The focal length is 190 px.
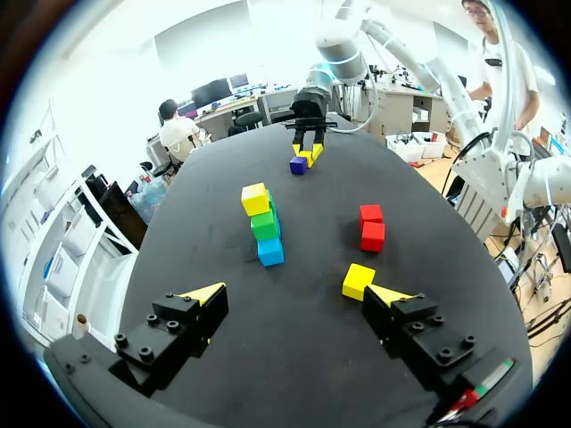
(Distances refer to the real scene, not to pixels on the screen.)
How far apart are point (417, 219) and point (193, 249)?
0.40 metres

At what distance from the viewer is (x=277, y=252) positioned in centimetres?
24.7

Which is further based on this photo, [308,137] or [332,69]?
[308,137]

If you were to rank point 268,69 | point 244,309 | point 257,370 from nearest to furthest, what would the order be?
point 257,370, point 244,309, point 268,69

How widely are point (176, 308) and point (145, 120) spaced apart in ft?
10.75

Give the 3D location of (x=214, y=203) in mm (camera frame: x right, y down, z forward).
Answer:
(-181, -33, 401)

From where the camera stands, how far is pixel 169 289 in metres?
0.25

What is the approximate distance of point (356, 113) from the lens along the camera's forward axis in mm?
2329

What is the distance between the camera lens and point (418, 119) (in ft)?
5.45

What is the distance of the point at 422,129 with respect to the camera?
5.998 ft

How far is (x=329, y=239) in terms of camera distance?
27.9 cm

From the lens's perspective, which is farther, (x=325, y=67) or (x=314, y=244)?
(x=325, y=67)

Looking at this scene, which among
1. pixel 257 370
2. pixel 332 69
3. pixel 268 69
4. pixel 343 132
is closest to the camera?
pixel 257 370

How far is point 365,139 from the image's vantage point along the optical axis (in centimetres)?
51.2

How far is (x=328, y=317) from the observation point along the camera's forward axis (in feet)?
0.65

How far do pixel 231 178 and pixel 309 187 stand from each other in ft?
0.71

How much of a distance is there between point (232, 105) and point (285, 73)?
100.3cm

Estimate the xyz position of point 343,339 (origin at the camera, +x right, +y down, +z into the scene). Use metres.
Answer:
(0.055, 0.136, 0.174)

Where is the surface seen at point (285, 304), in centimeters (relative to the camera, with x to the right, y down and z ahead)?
(-1.1, 10.8, 21.8)

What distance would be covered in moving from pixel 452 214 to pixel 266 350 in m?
0.38

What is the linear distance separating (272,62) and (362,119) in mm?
1614

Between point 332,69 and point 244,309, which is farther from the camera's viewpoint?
point 332,69

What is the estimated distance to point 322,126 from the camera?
0.42m
